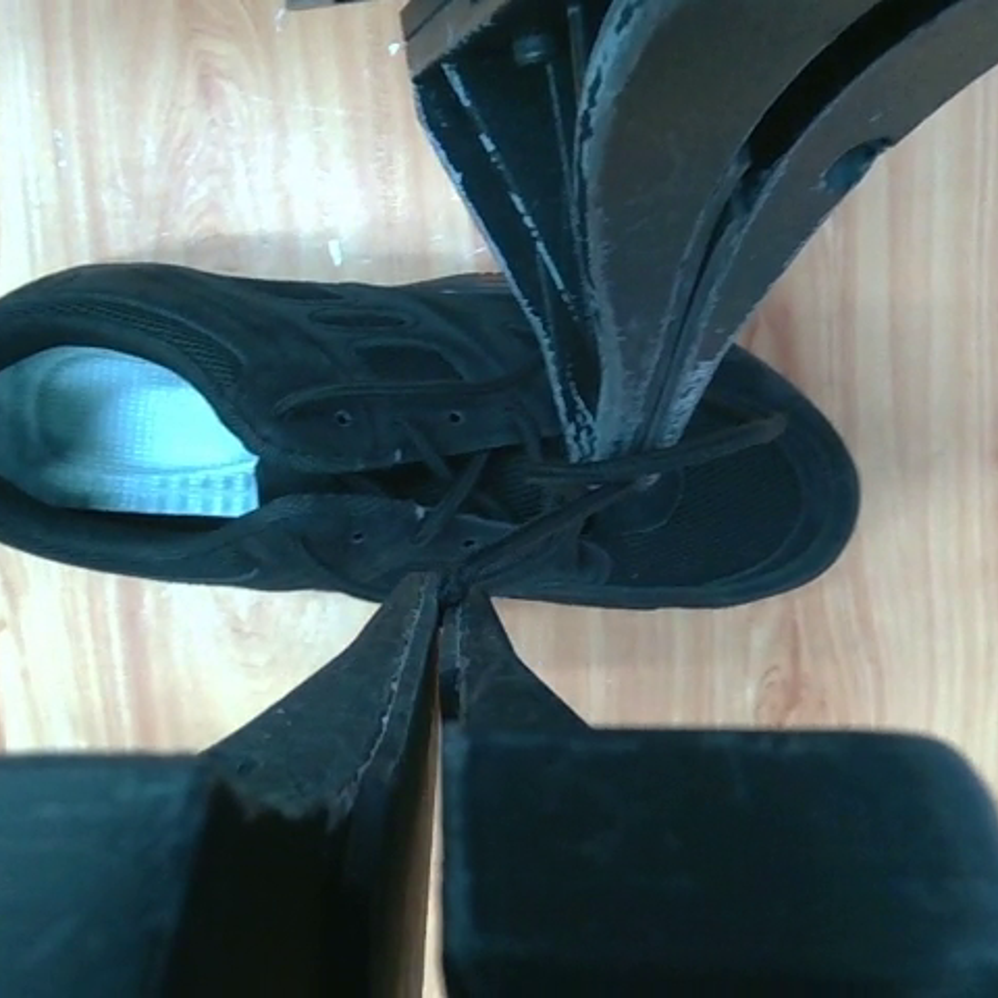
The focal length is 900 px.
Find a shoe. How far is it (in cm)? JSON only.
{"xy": [179, 425], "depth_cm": 26.8}
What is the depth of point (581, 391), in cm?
15.7
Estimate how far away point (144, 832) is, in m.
0.034
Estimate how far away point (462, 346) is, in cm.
24.6
